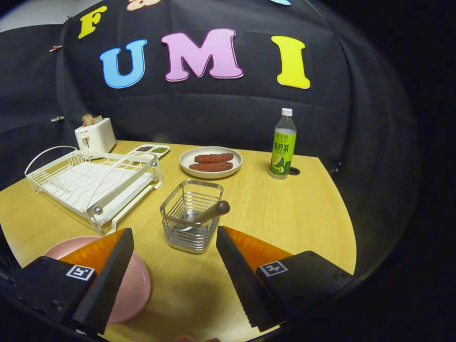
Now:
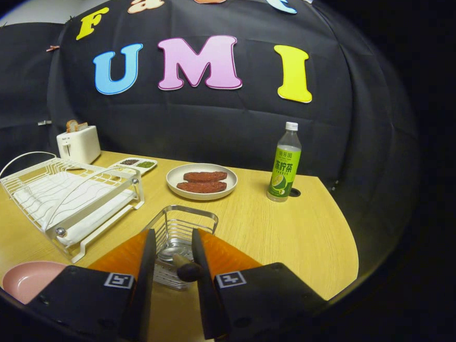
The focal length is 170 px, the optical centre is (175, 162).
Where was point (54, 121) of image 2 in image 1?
[66, 117]
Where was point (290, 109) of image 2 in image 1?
[290, 94]
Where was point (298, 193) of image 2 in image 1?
[297, 171]
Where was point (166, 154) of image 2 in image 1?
[177, 140]
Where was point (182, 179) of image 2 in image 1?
[194, 161]
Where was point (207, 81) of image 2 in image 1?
[211, 71]
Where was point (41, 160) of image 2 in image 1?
[62, 153]
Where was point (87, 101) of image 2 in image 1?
[98, 96]
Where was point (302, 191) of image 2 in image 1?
[301, 170]
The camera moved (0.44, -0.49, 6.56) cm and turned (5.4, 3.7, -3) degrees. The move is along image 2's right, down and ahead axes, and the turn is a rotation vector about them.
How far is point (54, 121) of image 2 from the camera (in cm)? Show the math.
In image 1: (66, 117)
Lens distortion: too large to triangulate
Estimated depth ~ 90.5 cm
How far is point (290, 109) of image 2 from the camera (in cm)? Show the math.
In image 1: (290, 94)
Lens distortion: too large to triangulate
Estimated depth ~ 50.9 cm
